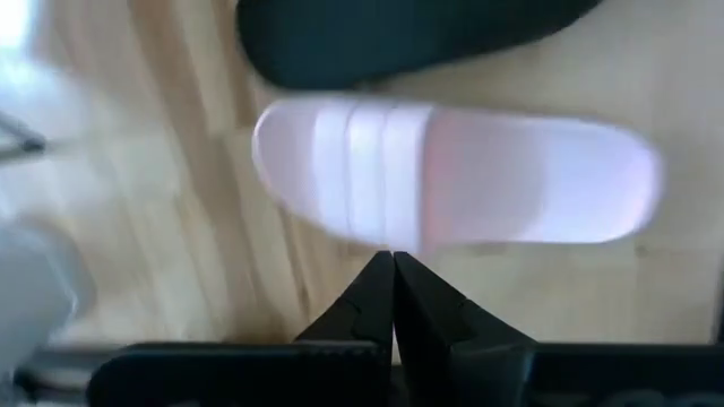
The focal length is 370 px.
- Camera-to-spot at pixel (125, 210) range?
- 0.34 metres.
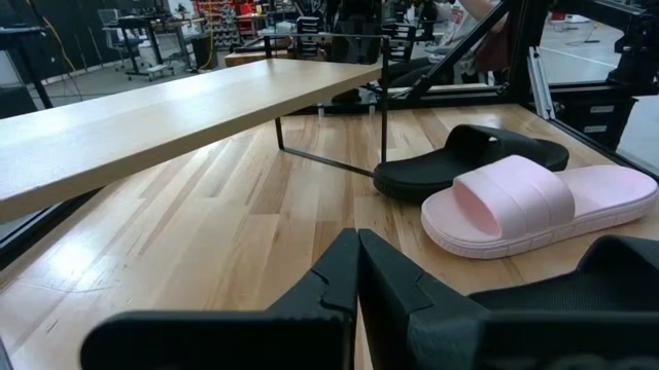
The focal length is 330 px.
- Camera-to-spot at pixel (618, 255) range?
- 0.23 metres.
